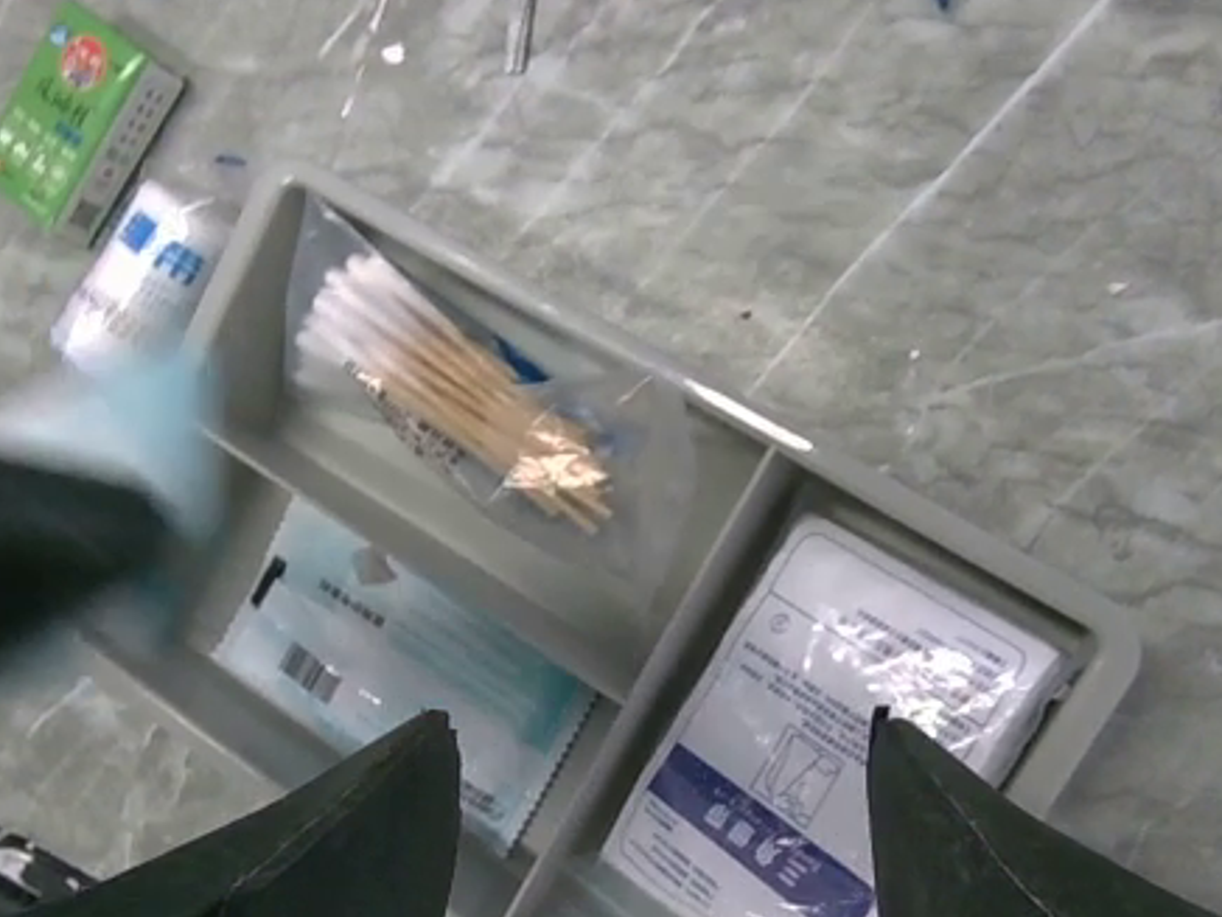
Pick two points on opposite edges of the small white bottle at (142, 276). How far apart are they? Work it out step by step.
Physical span ≈ 2.8 cm
Edges: (101, 251), (192, 306)
Apparent span = √((192 - 101)² + (306 - 251)²) = 106 px
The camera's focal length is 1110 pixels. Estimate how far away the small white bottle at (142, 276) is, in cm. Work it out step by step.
Distance = focal length · physical span / apparent span = 1110 · 2.8 / 106 = 29.3 cm
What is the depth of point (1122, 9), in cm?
25.2
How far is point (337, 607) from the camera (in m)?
0.299
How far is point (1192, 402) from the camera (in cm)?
24.9
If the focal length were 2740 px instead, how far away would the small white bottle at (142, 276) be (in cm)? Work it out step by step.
Distance = focal length · physical span / apparent span = 2740 · 2.8 / 106 = 72.4 cm
